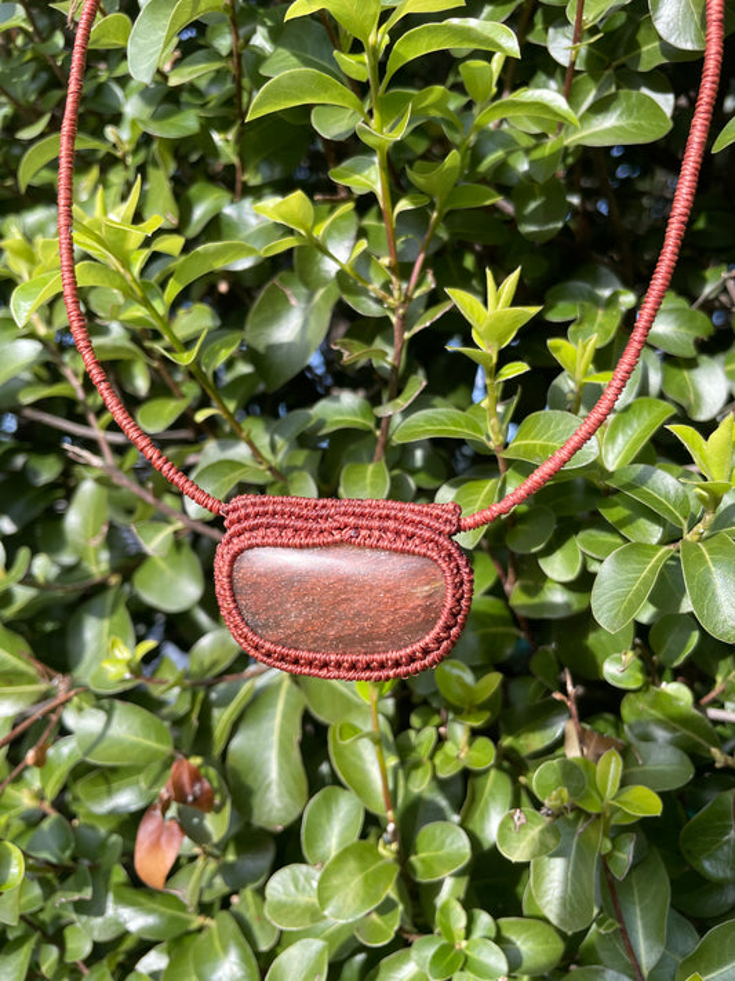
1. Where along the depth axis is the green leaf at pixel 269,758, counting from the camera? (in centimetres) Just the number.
37.5
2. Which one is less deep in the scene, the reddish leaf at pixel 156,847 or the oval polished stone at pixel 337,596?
oval polished stone
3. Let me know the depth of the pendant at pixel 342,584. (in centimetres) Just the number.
29.9
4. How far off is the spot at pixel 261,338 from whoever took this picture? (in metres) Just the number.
0.375
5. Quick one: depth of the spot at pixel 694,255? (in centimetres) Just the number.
39.7
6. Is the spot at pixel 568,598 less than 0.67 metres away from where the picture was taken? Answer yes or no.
Yes
